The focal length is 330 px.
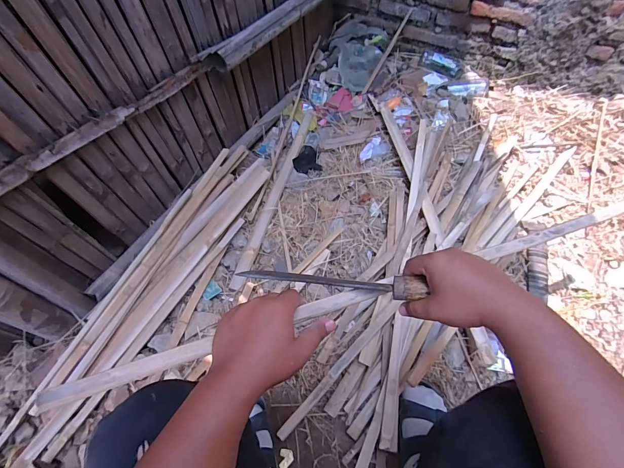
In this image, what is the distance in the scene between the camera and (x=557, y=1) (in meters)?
1.110

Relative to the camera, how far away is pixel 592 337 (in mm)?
782

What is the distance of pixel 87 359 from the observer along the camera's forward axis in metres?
0.706

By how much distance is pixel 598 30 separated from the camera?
1121 millimetres

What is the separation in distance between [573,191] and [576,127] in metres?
0.298

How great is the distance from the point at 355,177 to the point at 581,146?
73.8 centimetres

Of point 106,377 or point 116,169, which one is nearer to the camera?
point 106,377

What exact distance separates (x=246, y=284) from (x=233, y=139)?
548 mm

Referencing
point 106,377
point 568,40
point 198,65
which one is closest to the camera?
point 106,377

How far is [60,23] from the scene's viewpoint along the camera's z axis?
24.44 inches

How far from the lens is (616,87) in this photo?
1.204 metres

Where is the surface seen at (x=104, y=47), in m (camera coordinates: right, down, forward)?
(-0.438, -0.395, 0.693)

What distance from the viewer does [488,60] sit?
1328mm

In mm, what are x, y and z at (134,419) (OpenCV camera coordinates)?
(-181, 190, 335)

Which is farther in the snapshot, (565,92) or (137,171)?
(565,92)

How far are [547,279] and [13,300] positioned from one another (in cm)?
120.1

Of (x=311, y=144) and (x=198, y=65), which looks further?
(x=311, y=144)

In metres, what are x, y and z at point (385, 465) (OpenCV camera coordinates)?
(0.148, 0.464, 0.657)

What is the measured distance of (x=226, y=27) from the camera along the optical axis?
0.952 meters

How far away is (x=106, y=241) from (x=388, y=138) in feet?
3.107

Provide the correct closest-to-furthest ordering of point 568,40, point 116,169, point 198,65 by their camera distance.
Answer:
1. point 116,169
2. point 198,65
3. point 568,40

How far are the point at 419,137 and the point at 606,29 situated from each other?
0.753m

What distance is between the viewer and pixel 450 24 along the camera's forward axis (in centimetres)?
132.8
